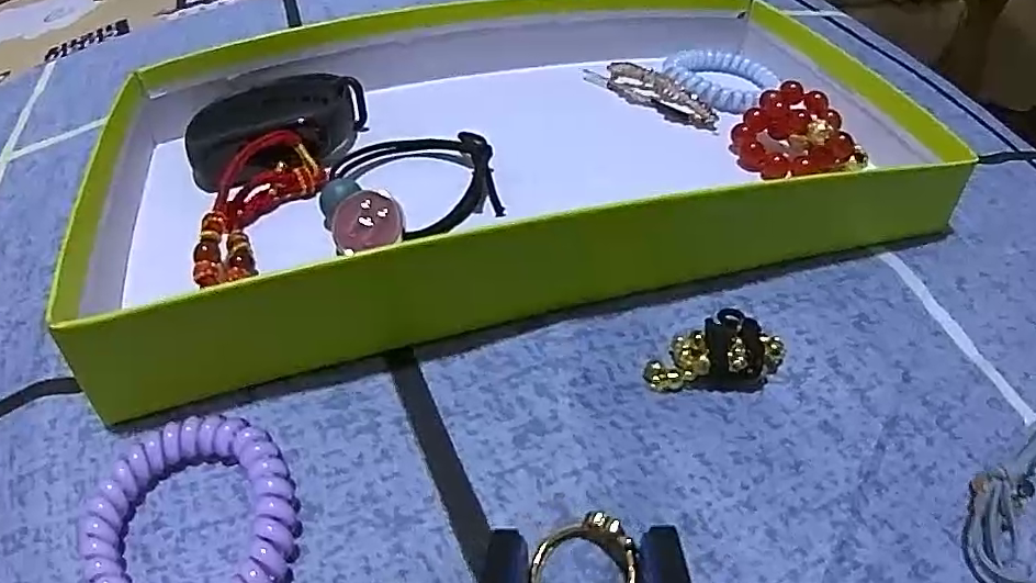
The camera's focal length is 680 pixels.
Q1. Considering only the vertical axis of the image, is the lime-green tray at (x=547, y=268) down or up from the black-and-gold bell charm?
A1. up

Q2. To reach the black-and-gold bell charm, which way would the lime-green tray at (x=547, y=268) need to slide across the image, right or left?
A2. right

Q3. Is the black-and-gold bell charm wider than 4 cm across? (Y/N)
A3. N

